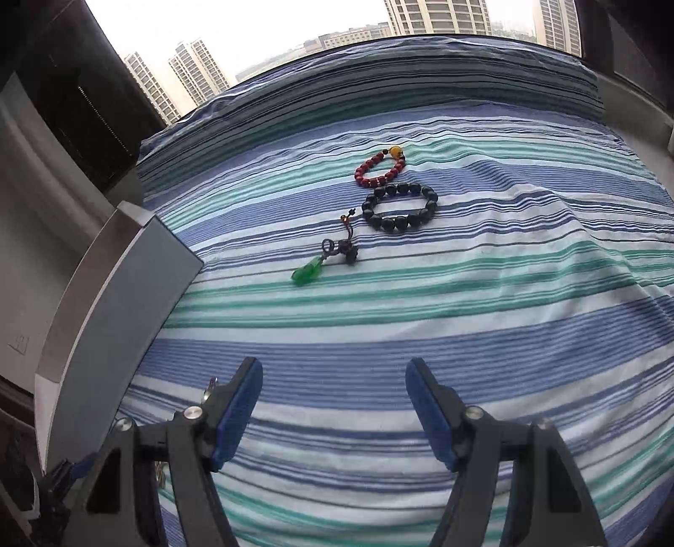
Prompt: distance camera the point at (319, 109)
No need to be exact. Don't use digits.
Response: forty centimetres

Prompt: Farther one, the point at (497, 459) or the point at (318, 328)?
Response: the point at (318, 328)

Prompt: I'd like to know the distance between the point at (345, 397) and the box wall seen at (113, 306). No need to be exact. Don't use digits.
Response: twenty-seven centimetres

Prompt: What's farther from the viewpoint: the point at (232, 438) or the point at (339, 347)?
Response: the point at (339, 347)

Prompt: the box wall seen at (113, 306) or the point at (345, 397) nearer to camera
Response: the point at (345, 397)

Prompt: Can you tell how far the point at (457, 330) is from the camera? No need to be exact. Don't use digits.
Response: seventeen centimetres

